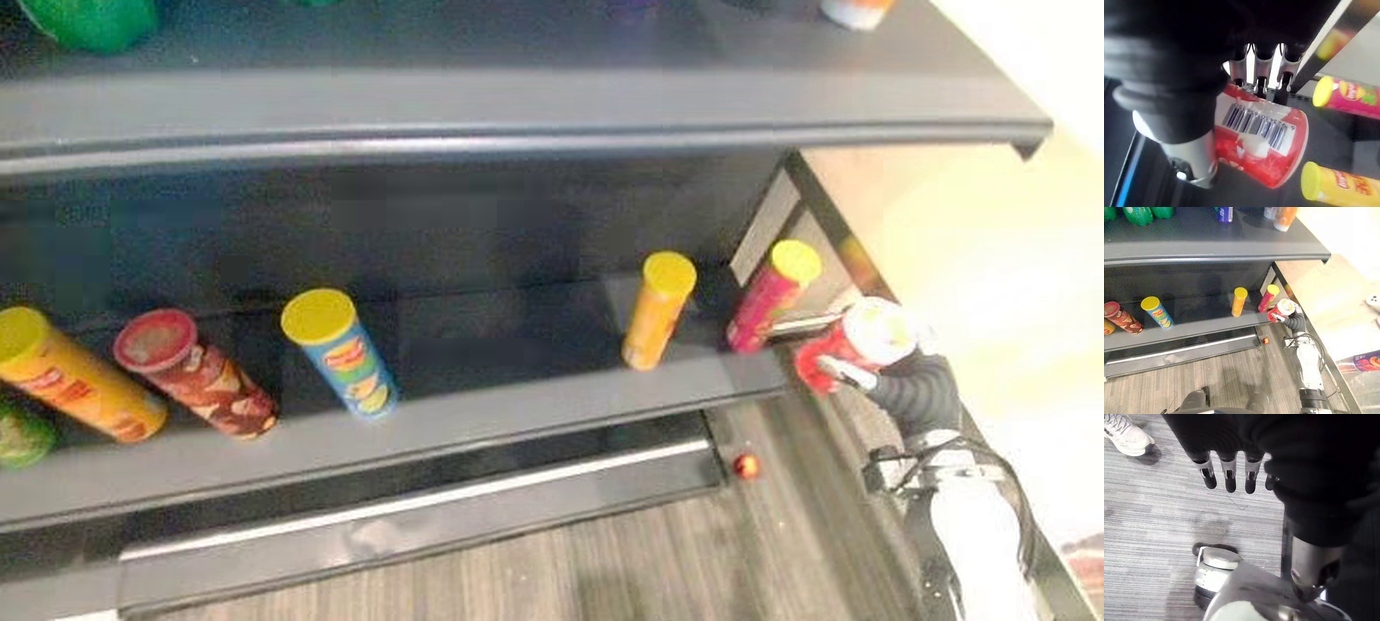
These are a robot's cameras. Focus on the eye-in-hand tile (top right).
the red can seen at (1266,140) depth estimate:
9 cm
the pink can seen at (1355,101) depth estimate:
29 cm
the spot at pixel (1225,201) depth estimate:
41 cm
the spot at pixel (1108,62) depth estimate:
4 cm
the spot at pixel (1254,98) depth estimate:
11 cm
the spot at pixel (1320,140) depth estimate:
47 cm
